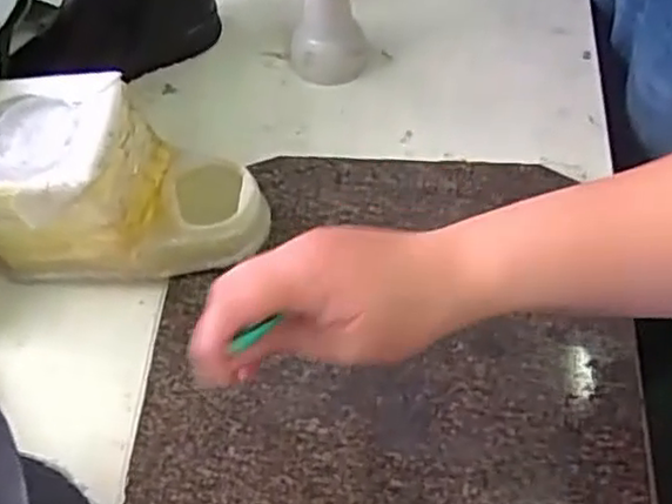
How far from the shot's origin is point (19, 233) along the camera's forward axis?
568mm

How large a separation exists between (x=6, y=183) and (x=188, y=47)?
0.901 ft

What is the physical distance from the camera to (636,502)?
51.3 centimetres

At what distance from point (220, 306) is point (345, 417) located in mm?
223

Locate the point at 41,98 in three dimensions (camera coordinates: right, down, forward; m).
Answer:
(-0.214, -0.112, 0.570)

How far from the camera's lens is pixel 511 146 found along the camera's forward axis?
0.69m

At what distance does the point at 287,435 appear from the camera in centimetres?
54.0

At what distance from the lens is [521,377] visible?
0.56m

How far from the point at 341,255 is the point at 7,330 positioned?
0.35 meters

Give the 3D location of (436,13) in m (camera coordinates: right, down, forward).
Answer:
(0.098, -0.232, 0.779)

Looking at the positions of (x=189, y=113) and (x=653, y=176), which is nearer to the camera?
(x=653, y=176)

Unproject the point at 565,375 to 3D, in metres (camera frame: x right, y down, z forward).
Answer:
(0.161, 0.086, 0.560)

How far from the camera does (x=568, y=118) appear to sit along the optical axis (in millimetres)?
705

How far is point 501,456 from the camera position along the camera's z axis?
53.1 cm

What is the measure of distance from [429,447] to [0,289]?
0.36 m

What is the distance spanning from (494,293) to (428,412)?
19.9 centimetres

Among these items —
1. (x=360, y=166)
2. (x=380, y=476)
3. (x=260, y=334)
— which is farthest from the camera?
(x=360, y=166)

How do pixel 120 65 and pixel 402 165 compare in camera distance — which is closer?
pixel 402 165

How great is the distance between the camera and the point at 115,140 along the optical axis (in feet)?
1.79

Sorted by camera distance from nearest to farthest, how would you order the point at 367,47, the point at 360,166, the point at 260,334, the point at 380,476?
the point at 260,334 → the point at 380,476 → the point at 360,166 → the point at 367,47

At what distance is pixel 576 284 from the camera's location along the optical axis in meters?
0.38

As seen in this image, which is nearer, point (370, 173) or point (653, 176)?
point (653, 176)

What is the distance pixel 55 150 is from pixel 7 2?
178 millimetres
